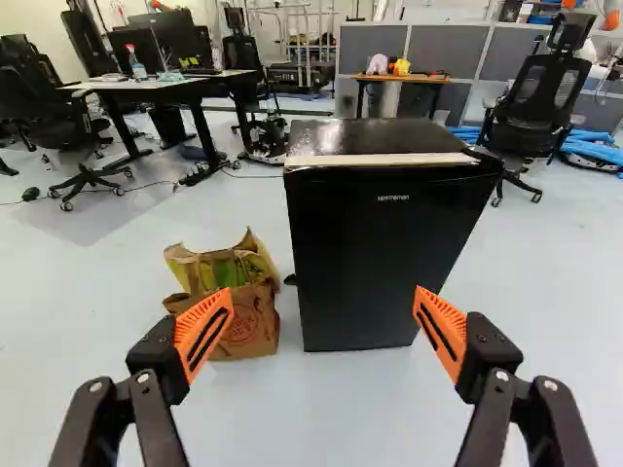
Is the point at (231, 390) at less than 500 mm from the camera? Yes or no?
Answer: No
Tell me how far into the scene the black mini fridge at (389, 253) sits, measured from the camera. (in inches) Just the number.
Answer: 24.3
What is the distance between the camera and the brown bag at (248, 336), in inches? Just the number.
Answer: 35.9
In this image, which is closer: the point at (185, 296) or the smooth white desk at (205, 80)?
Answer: point at (185, 296)
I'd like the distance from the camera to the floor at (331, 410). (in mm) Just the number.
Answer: 822
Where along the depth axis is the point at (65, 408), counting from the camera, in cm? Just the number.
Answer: 80.8
